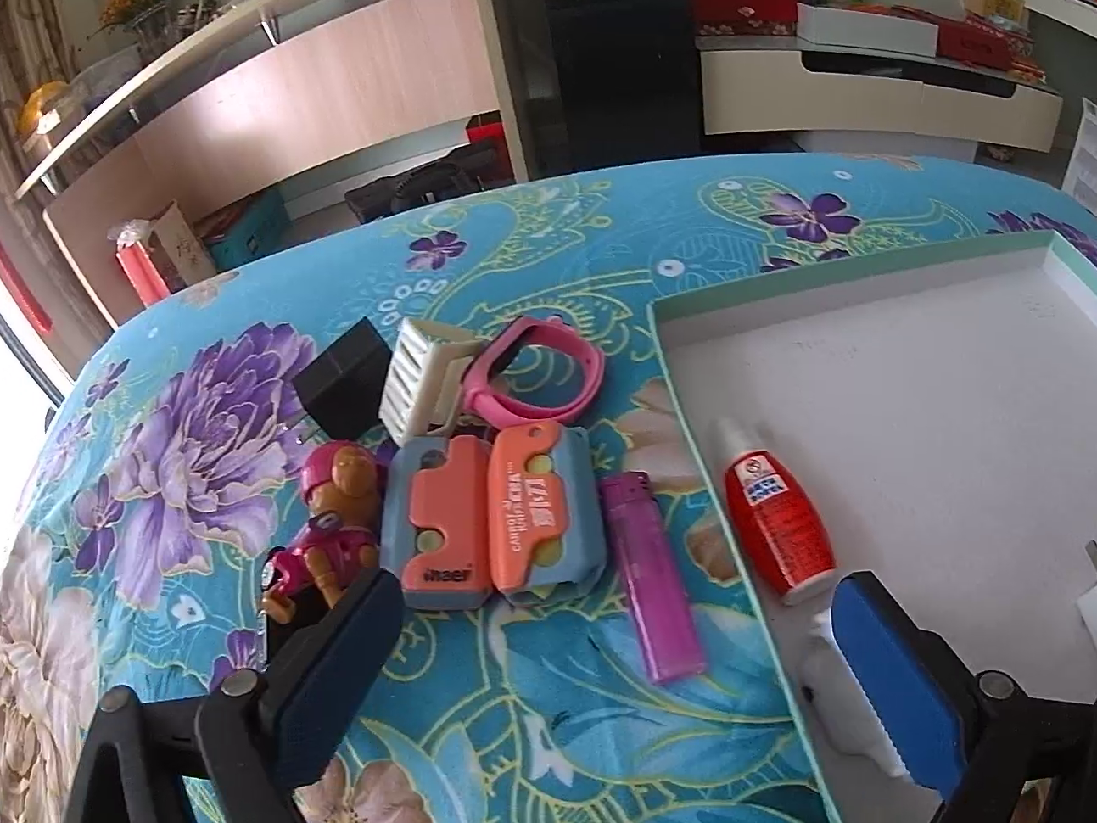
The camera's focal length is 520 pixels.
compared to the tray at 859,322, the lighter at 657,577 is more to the left in this shot.
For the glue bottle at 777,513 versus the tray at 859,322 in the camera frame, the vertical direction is down.
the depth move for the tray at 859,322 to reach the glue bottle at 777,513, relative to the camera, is closer
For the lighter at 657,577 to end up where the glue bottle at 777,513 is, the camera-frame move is 3.9cm to the right, 2.2cm up and 0.7cm back.
